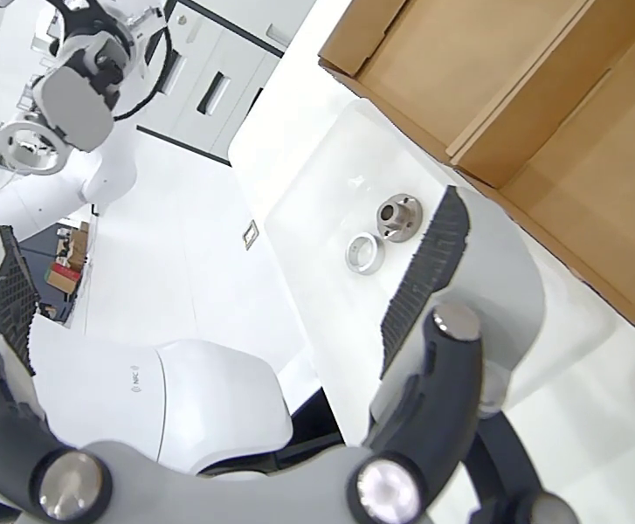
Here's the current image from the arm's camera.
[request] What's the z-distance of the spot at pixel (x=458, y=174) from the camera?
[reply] 15.5 in
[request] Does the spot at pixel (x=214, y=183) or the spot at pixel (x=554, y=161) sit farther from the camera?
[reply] the spot at pixel (x=214, y=183)
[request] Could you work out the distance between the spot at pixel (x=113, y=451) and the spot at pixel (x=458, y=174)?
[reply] 15.0 in
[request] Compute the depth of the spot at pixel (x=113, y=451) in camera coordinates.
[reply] 2.3 in
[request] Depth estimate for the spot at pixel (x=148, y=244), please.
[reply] 136.9 in
